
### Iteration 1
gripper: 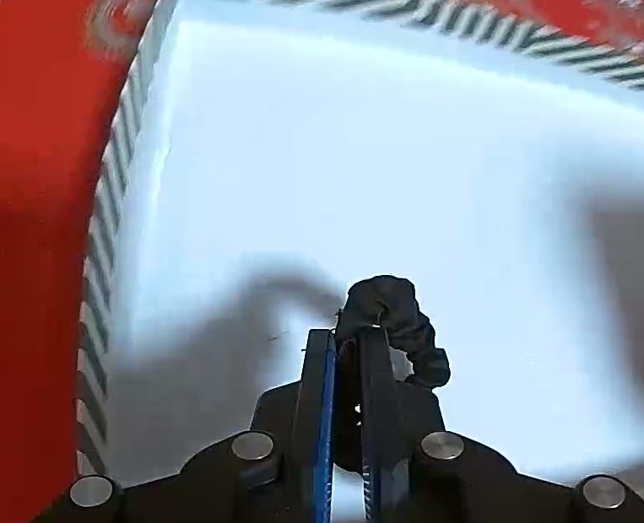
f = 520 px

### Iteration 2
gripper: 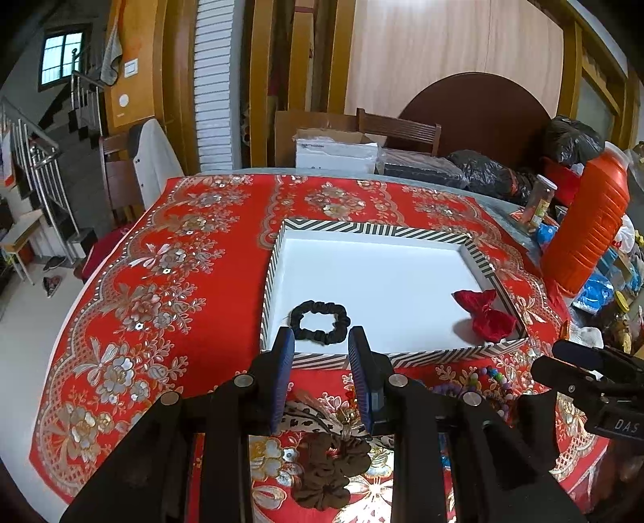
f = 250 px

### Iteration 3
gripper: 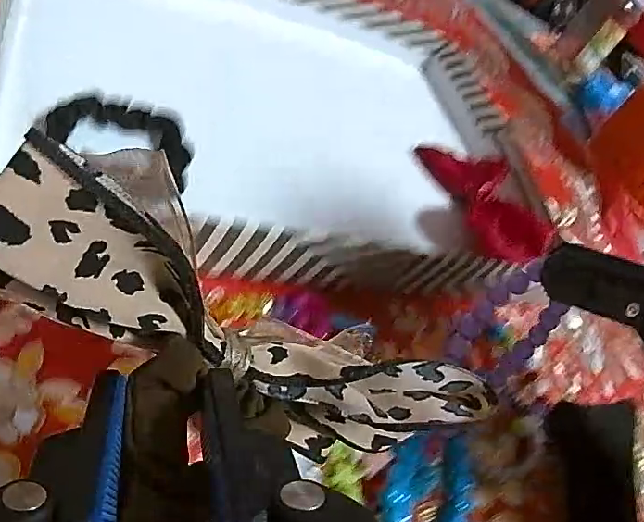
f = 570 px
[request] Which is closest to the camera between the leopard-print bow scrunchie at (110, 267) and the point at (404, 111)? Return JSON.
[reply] {"value": "leopard-print bow scrunchie at (110, 267)"}
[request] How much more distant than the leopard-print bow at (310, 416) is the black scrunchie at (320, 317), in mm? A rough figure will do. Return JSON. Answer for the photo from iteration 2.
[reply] {"value_mm": 111}
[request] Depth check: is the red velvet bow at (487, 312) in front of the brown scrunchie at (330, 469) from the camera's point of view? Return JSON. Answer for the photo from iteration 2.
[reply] {"value": false}
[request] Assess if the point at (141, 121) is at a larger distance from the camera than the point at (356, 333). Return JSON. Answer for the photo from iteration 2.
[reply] {"value": true}
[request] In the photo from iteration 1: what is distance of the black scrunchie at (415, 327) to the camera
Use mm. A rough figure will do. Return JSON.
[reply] {"value_mm": 126}
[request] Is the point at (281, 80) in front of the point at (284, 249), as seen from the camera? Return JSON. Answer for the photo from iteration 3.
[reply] {"value": false}
